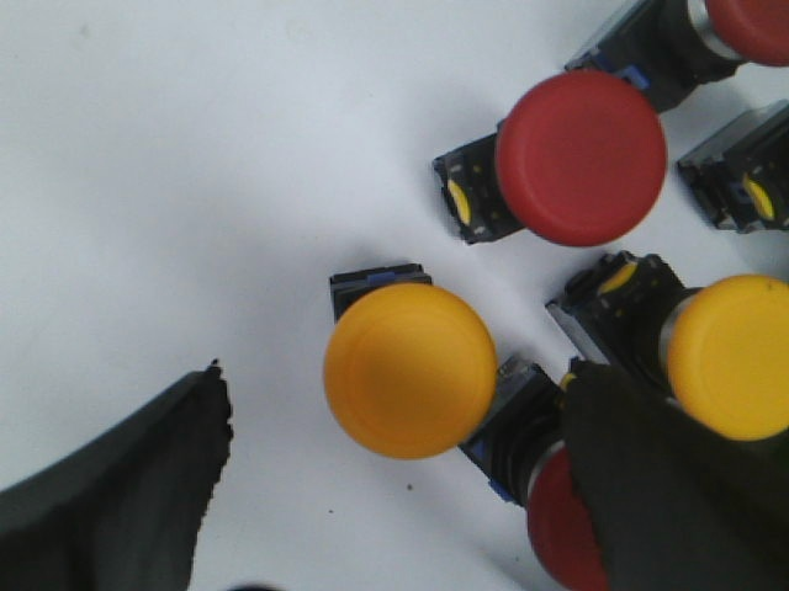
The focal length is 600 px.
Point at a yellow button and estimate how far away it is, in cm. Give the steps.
Pixel: (409, 363)
Endpoints: (410, 283), (410, 457)
Size in the image = 457 - 283 = 174 px
Real size ≈ 3.8 cm
Distance from the camera = focal length · real size / size in the image = 600 · 3.8 / 174 = 13.1 cm
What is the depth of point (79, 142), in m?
0.190
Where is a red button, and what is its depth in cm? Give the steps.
Pixel: (582, 142)
Endpoints: (581, 72), (581, 245)
Size in the image = 245 - 72 = 173 px
Real size ≈ 3.8 cm
Distance from the camera = focal length · real size / size in the image = 600 · 3.8 / 173 = 13.2 cm
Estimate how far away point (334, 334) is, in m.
0.133
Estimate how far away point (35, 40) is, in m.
0.187
